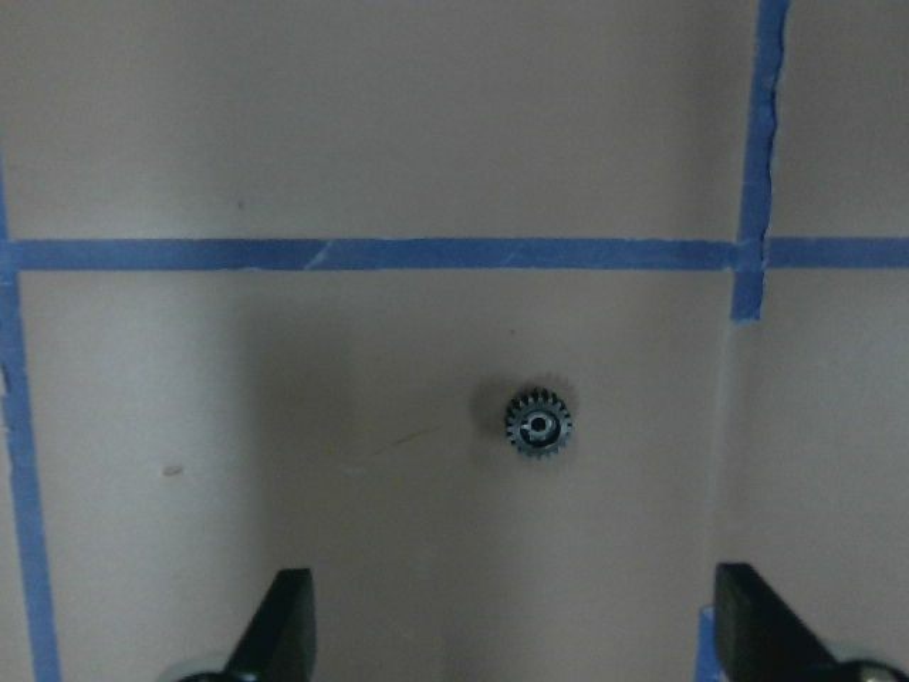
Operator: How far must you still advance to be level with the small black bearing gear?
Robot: 5 cm
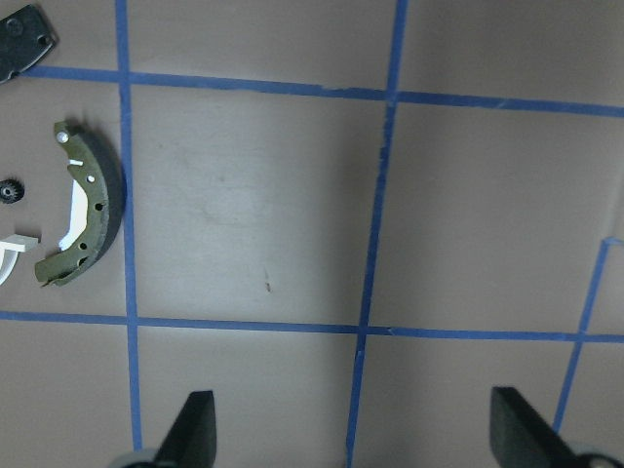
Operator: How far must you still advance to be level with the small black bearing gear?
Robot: 28 cm
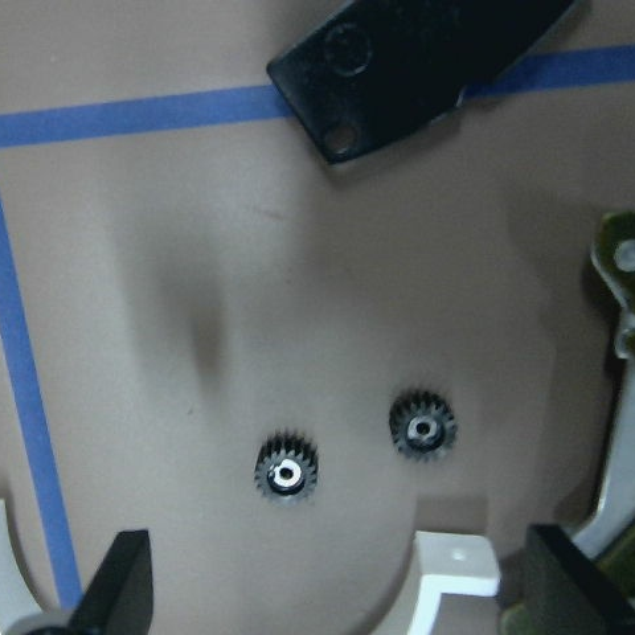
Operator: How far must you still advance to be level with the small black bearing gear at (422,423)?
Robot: 5 cm
